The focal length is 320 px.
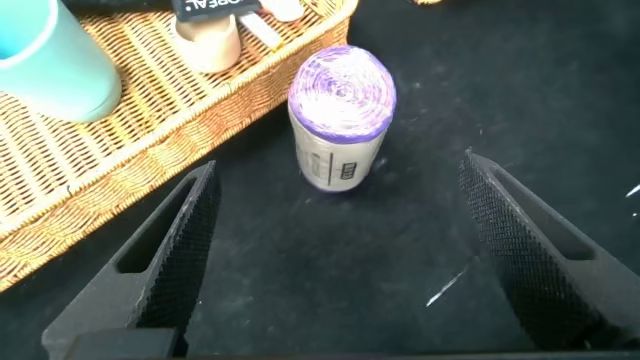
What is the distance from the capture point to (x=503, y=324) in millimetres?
259

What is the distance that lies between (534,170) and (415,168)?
11.3 cm

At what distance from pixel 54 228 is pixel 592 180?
1.502 feet

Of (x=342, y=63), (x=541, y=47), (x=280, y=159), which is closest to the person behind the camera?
(x=342, y=63)

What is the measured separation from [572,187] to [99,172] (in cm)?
39.4

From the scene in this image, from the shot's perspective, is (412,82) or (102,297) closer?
(102,297)

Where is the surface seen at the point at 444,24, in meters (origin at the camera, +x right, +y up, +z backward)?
(0.141, 0.166, -0.346)

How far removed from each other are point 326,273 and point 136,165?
0.17 meters

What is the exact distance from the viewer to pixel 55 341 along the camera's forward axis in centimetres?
6.2

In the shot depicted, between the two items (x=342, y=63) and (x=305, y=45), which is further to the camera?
(x=305, y=45)

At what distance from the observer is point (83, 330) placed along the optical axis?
6.3 cm

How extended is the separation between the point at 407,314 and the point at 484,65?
0.848ft

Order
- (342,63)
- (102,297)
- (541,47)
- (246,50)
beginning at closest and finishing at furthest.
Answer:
(102,297), (342,63), (246,50), (541,47)

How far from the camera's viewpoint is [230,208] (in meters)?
0.28

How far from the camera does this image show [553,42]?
0.34 meters

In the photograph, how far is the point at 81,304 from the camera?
68 mm

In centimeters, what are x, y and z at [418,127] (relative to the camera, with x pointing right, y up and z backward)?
(10.0, 4.9, -31.0)

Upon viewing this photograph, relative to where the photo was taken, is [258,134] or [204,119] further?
[258,134]

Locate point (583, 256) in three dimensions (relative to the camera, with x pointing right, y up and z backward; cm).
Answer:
(6.5, -1.9, -7.7)

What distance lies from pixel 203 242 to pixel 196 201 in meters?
0.01

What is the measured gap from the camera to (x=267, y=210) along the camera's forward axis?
28.3 centimetres

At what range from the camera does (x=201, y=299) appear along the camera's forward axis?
258 millimetres

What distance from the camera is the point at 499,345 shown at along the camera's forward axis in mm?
254
